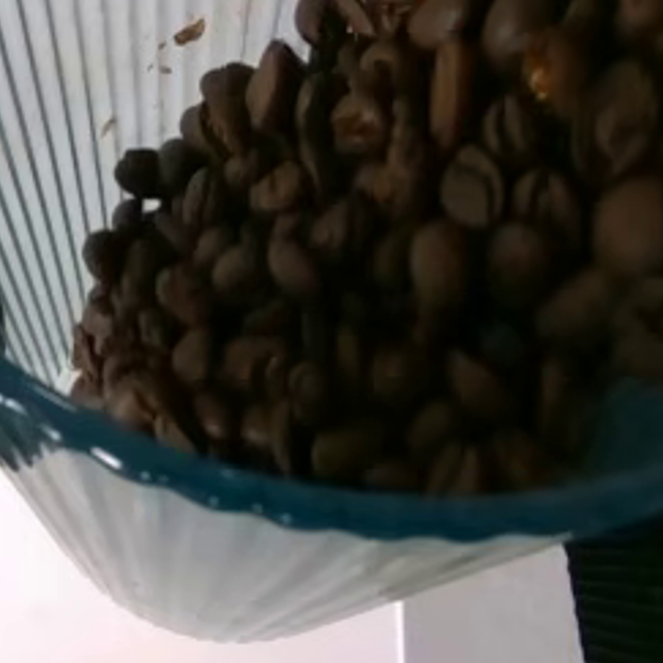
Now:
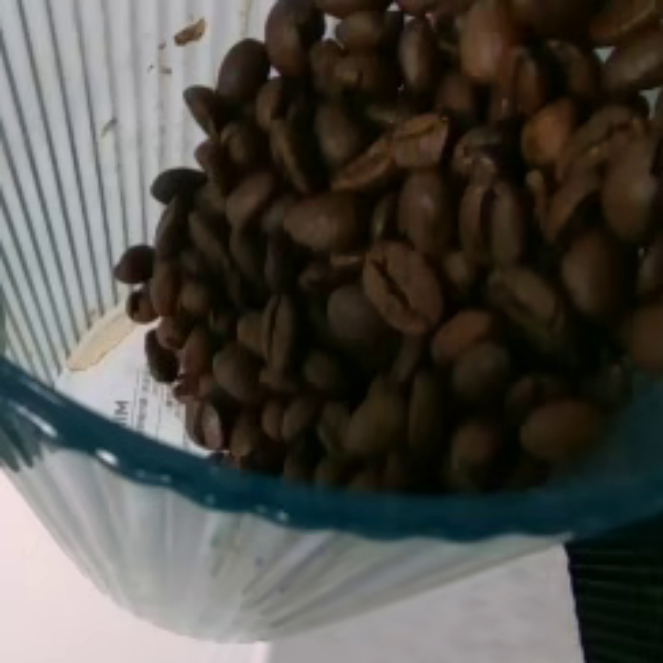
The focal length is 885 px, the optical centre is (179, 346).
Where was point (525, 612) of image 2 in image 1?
hidden
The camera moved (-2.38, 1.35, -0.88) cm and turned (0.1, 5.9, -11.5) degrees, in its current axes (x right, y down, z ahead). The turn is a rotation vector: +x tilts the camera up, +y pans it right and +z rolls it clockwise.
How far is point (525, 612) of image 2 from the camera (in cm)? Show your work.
Same point in image 1: hidden, so can't triangulate
Depth by eye ≈ 38.6 cm
